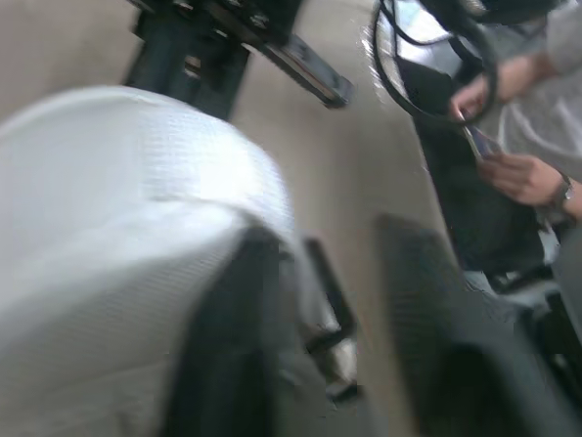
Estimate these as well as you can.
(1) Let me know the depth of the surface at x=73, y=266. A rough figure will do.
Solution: 3 in
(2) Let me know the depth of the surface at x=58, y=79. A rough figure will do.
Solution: 7 in
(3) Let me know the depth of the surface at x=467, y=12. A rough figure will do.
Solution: 5 in
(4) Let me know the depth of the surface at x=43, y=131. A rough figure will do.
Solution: 4 in
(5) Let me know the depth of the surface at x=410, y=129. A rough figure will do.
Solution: 11 in
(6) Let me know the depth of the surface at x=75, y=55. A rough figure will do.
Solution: 7 in
